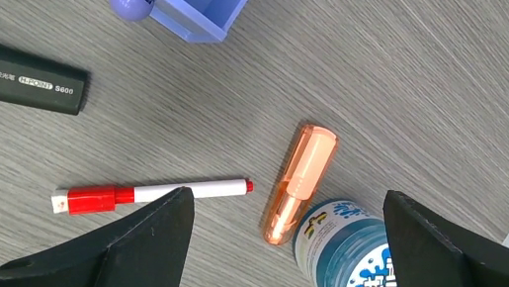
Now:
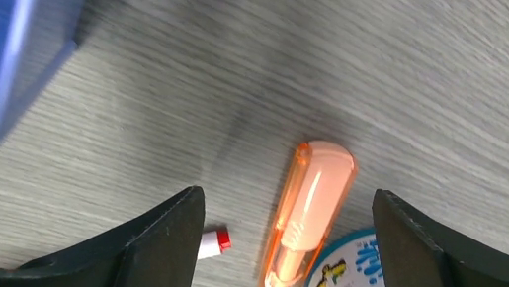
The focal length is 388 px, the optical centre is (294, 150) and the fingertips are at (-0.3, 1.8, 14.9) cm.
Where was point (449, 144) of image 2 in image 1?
[390, 145]
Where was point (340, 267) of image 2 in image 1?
[322, 215]
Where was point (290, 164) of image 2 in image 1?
[296, 139]
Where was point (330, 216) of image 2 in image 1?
[318, 178]
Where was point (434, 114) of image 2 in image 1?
[382, 122]
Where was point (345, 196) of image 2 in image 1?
[327, 168]
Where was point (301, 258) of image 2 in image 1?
[297, 206]
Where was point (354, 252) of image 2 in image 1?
[331, 207]
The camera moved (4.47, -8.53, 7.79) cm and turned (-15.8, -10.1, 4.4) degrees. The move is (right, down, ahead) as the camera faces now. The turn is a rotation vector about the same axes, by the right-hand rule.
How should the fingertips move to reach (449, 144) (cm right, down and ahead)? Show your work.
Same point in image 1: (390, 145)
Lens distortion: small
With the camera's turn undone = (390, 145) rotated by (15.8, 10.1, -4.4) degrees = (469, 19)
Shift in y = 19 - 144 = -125 px
Pixels from centre = 19 - 150 = -131 px
Depth = (focal length * move down - pixels from centre * move ahead) / shift = (388 * (-8.53) - (-131) * 7.79) / (-125) = (-3309.64 - (-1020.49)) / (-125) = -2289.15 / (-125) = 18.3 cm
Right of the camera = (x - centre x) * depth / focal length = (449 - 294) * 18.3 / 388 = 7.3 cm
Down from the camera = (y - centre y) * depth / focal length = (144 - 150) * 18.3 / 388 = -0.3 cm
From the fingertips = (right, down, depth) - fingertips = (7.3, -0.3, 18.3) - (-0.3, 1.8, 14.9) = (7.6, -2.1, 3.4) cm
Would the fingertips close on that exact spot? no
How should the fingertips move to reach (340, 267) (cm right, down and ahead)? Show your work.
Same point in image 1: (322, 215)
Lens distortion: small
With the camera's turn undone = (322, 215) rotated by (15.8, 10.1, -4.4) degrees = (393, 102)
Shift in y = 102 - 267 = -165 px
Pixels from centre = 102 - 150 = -48 px
Depth = (focal length * move down - pixels from centre * move ahead) / shift = (388 * (-8.53) - (-48) * 7.79) / (-165) = (-3309.64 - (-373.92)) / (-165) = -2935.72 / (-165) = 17.8 cm
Right of the camera = (x - centre x) * depth / focal length = (340 - 294) * 17.8 / 388 = 2.1 cm
Down from the camera = (y - centre y) * depth / focal length = (267 - 150) * 17.8 / 388 = 5.4 cm
From the fingertips = (right, down, depth) - fingertips = (2.1, 5.4, 17.8) - (-0.3, 1.8, 14.9) = (2.4, 3.6, 2.9) cm
Would the fingertips close on that exact spot? no
